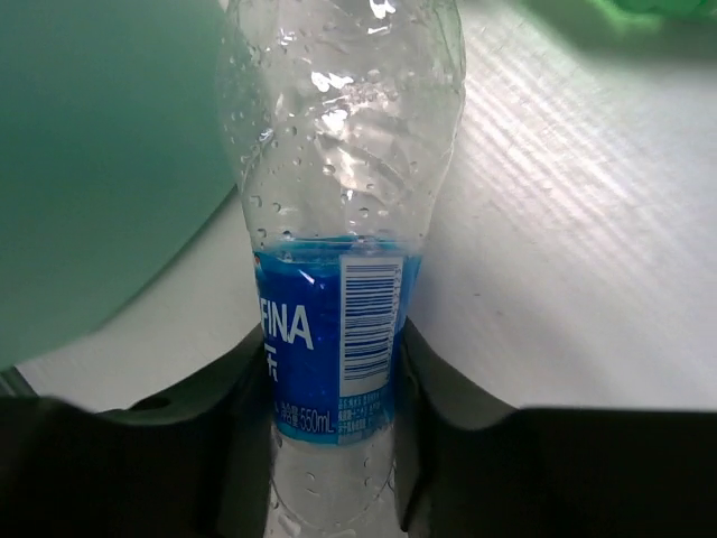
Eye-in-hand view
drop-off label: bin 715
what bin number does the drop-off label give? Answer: the label says bin 715.
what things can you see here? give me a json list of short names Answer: ["clear plastic bottle with a blue label", "black gripper fingers", "pale green object", "bright green object", "light grey surface"]
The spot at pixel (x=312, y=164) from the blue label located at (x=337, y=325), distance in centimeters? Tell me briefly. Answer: My estimate is 5.1 cm.
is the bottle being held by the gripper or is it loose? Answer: it's between the gripper's two black fingers, so it looks held.
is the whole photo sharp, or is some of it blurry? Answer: some of it is blurry, especially the dark shapes along the bottom edge.
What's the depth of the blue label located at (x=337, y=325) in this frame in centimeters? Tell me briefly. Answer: Depth: 9.9 cm.
